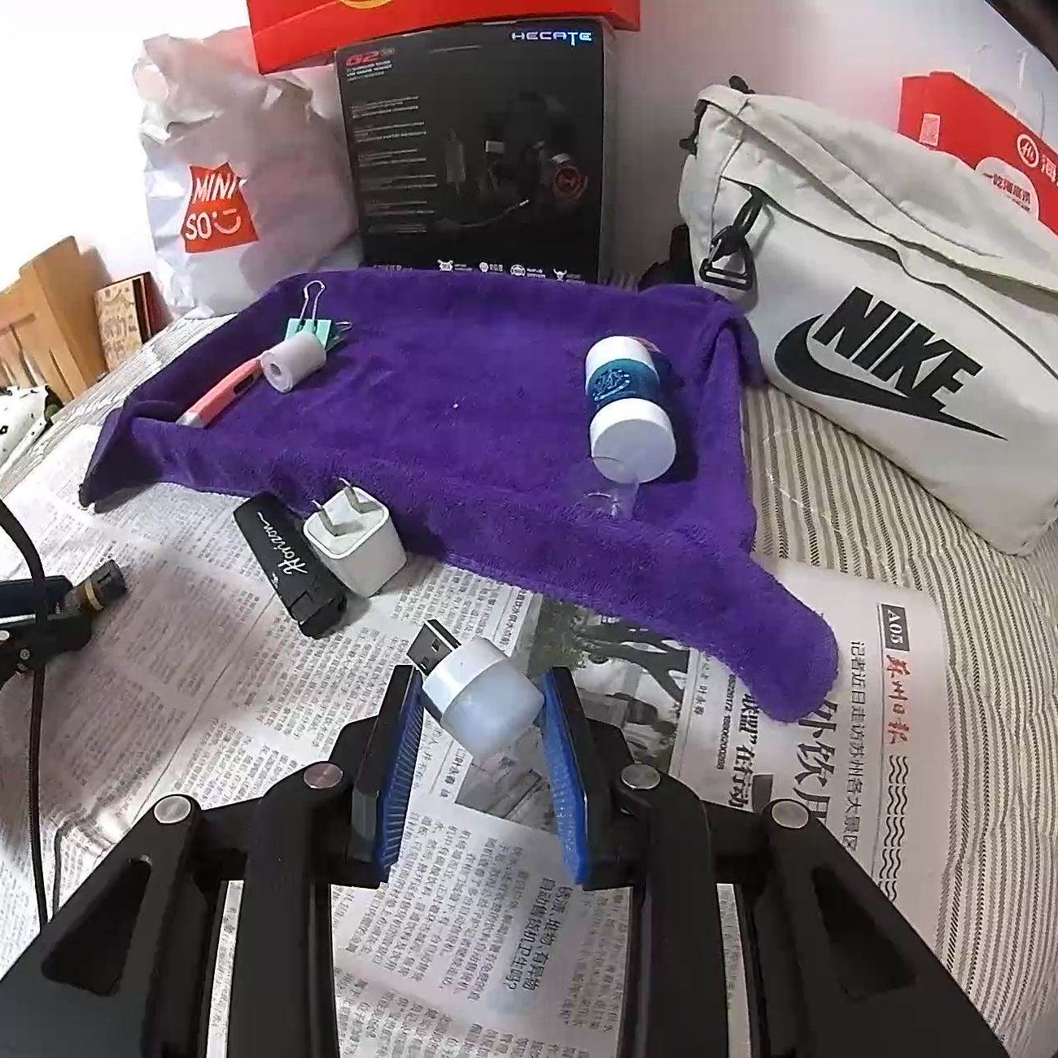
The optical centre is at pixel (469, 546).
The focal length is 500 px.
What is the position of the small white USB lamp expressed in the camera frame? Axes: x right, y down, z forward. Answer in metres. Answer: [0.000, 0.031, 0.105]
